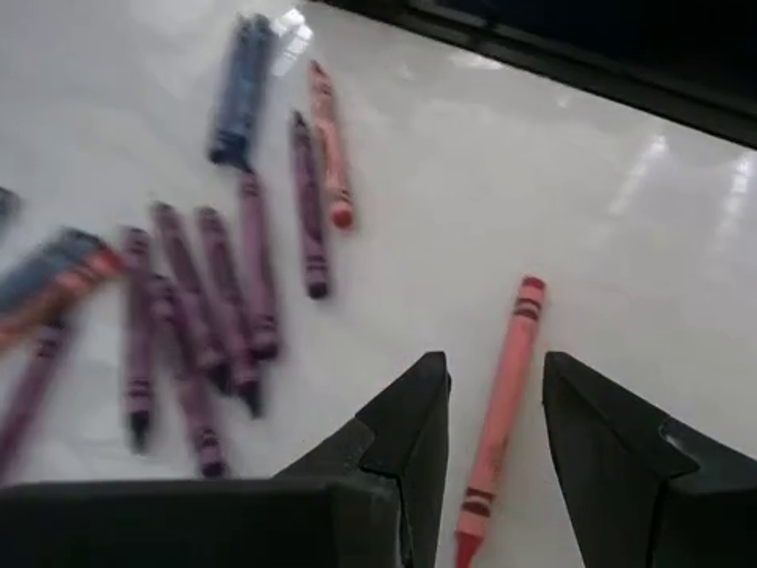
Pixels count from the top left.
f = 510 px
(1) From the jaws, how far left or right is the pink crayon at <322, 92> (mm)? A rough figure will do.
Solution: Left by 71 mm
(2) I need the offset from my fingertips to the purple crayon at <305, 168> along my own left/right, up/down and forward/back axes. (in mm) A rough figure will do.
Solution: Left by 72 mm / up by 29 mm / forward by 128 mm
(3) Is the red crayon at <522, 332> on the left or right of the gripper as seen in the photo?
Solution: Right
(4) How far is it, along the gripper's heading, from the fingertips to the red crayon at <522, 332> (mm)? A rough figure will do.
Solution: Roughly 55 mm
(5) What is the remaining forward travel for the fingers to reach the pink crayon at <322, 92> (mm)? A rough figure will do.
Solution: Roughly 164 mm
